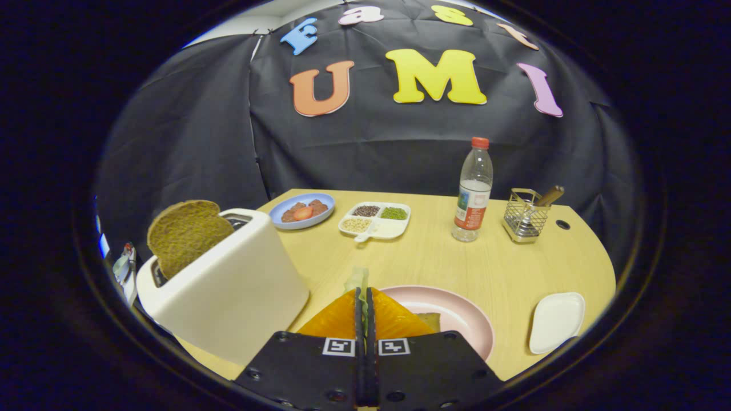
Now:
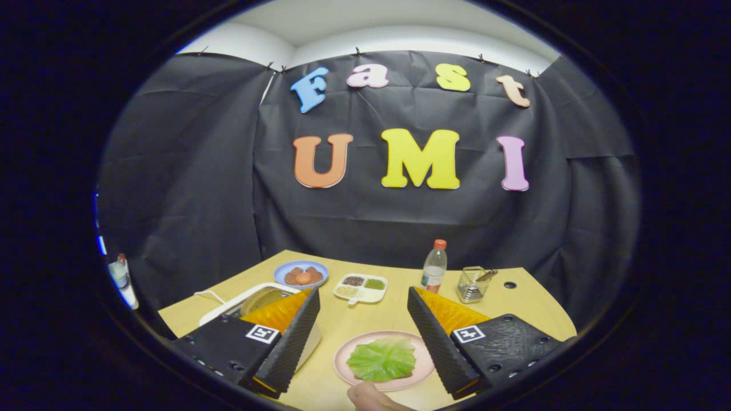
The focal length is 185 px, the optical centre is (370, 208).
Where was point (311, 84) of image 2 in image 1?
[301, 32]
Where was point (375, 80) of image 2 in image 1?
[369, 17]
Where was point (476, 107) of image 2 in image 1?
[485, 38]
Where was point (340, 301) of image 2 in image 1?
[345, 239]
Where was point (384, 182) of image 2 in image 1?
[396, 99]
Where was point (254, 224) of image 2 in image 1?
[259, 170]
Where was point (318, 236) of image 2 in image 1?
[328, 169]
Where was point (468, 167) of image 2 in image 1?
[492, 86]
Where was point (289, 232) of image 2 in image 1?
[296, 169]
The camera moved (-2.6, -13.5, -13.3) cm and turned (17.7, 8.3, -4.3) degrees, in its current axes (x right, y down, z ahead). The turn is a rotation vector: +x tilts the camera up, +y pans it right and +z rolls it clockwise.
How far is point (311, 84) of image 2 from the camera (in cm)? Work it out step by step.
In image 1: (301, 32)
Lens distortion: too large to triangulate
Depth by eye ≈ 81.5 cm
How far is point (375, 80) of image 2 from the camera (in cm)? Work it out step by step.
In image 1: (369, 17)
Lens distortion: too large to triangulate
Depth by eye ≈ 75.5 cm
